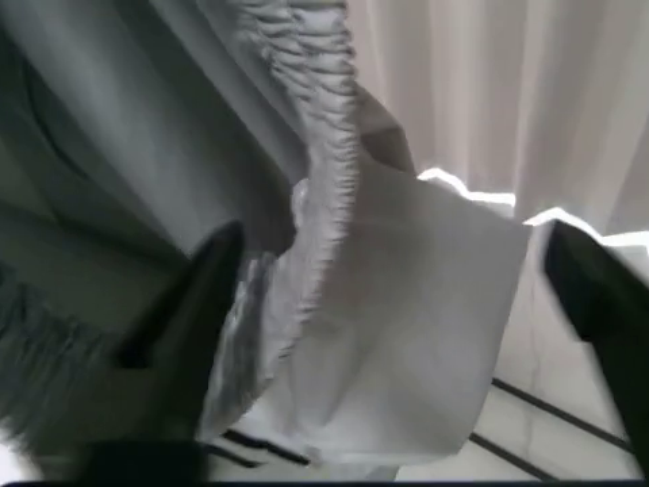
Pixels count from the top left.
Between the surface at [442, 146] and the surface at [578, 380], the greater distance from the camera belongs to the surface at [442, 146].
The direct distance between the surface at [578, 380] and the surface at [576, 140] works out to 58.6 cm.
The depth of the surface at [377, 77] is 128.8 cm.
The surface at [569, 426] sits 94.6 cm from the camera.
